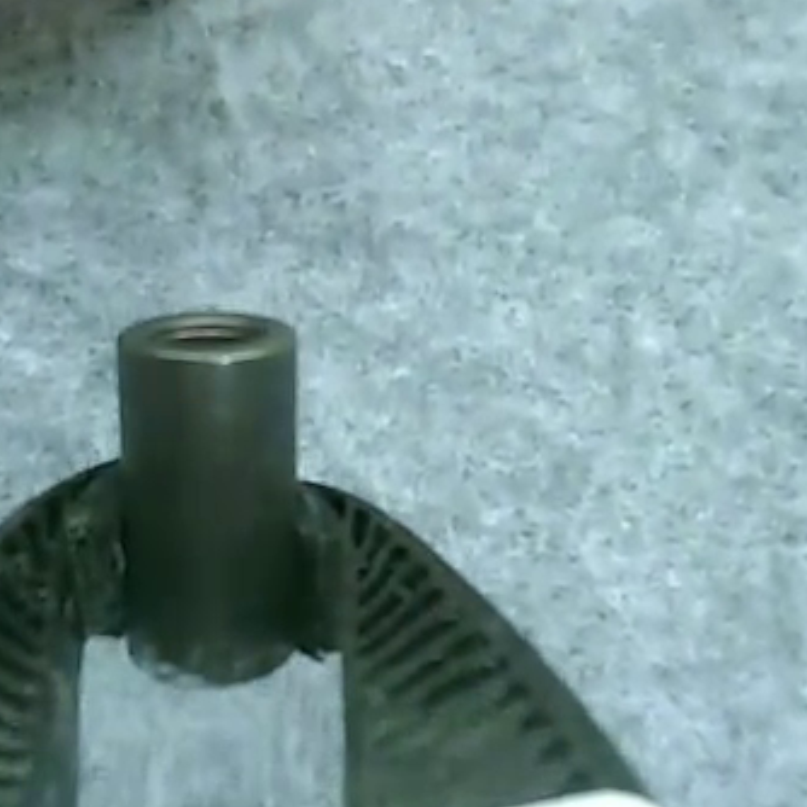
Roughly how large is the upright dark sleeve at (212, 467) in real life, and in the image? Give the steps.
Real size ≈ 3.8 cm
Edge pixels: (207, 312), (220, 681)
Apparent size = sqrt((220 - 207)^2 + (681 - 312)^2) = 369 px
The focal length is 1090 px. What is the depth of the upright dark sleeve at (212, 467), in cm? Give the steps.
Distance from the camera = focal length * real size / apparent size = 1090 * 3.8 / 369 = 11.2 cm
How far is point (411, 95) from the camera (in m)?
0.170
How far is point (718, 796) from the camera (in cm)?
15.3
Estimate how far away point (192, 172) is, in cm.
16.9
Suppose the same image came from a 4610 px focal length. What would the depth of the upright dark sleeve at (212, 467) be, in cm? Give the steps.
Distance from the camera = focal length * real size / apparent size = 4610 * 3.8 / 369 = 47.5 cm
